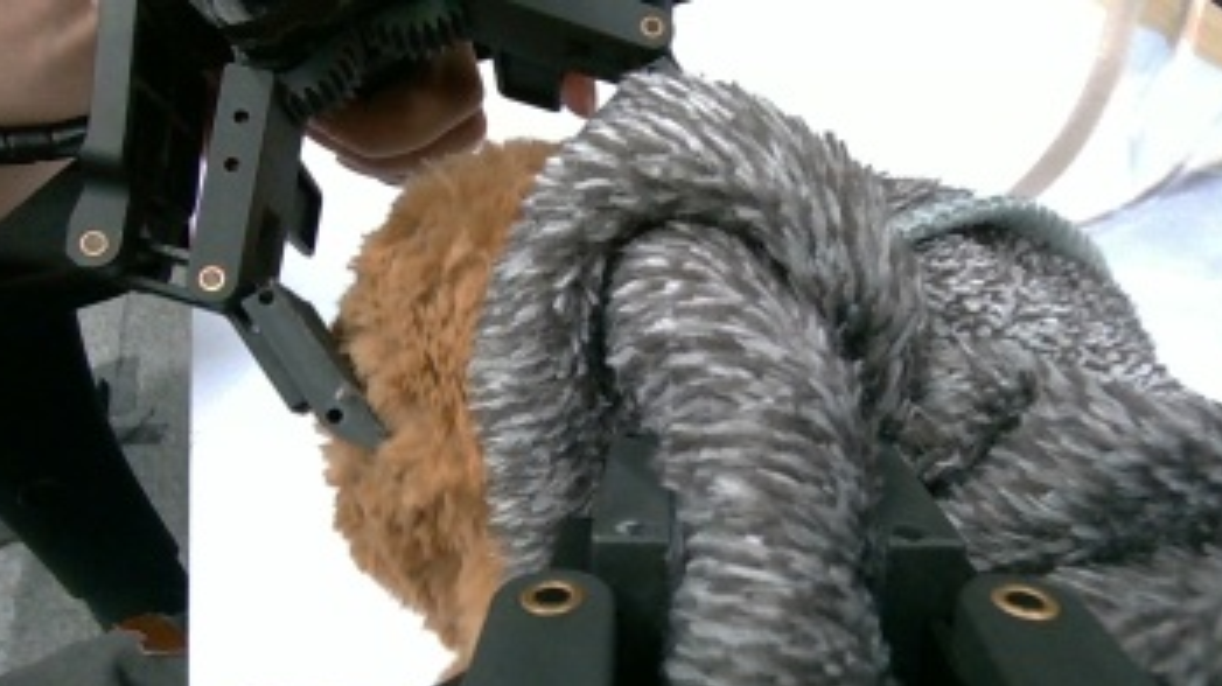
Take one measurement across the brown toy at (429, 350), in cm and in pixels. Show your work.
Physical size ≈ 9.4 cm
Edges: (400, 599), (453, 158)
Size in pixels = sqrt((453 - 400)^2 + (599 - 158)^2) = 444 px
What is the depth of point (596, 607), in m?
0.07
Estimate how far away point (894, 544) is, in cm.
7.6
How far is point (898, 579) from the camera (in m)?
0.08
